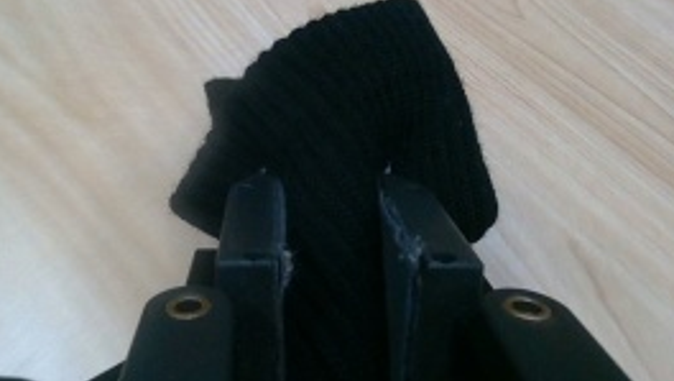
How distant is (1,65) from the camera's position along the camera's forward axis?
0.599 feet

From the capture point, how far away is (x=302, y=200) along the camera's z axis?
0.083 m

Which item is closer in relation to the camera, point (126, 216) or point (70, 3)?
point (126, 216)

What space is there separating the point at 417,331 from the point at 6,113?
163mm

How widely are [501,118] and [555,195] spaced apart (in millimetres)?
30

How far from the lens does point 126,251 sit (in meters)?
0.158

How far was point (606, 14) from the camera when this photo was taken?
0.713ft

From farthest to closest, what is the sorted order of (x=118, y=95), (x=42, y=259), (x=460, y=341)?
(x=118, y=95), (x=42, y=259), (x=460, y=341)

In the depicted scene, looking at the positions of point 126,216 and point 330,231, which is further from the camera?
point 126,216

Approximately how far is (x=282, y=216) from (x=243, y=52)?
13.0cm

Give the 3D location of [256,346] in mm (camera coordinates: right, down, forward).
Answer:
(-11, 20, 71)

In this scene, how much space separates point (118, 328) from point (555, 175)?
0.140 meters

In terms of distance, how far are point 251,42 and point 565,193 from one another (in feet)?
0.379

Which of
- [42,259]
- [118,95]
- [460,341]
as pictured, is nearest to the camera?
[460,341]

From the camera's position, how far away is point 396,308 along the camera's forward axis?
0.078m

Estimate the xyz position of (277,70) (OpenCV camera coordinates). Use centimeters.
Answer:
(-1.0, -1.9, 8.8)

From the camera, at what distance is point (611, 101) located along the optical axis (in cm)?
19.9

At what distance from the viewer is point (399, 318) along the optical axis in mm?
77

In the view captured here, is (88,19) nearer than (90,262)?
No

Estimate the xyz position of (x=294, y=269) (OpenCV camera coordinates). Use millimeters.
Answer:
(-6, 12, 80)

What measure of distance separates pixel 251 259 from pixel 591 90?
0.552 ft

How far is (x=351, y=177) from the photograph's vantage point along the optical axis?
8.5 centimetres

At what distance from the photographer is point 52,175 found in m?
0.166
